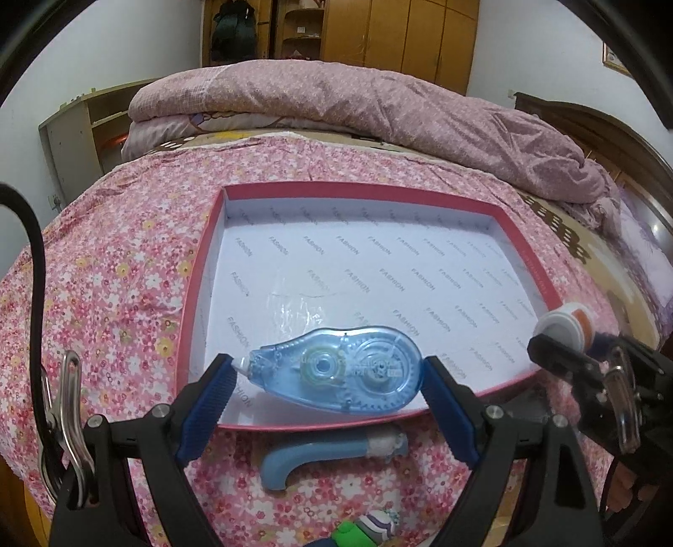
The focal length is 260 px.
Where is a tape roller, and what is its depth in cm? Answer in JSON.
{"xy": [337, 373], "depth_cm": 10.2}
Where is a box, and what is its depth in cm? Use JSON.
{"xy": [543, 277], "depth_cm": 17.8}
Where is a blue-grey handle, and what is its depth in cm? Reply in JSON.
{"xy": [295, 461], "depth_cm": 9.5}
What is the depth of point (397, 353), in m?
0.106
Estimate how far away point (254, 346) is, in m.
0.144
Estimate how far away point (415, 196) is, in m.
0.220
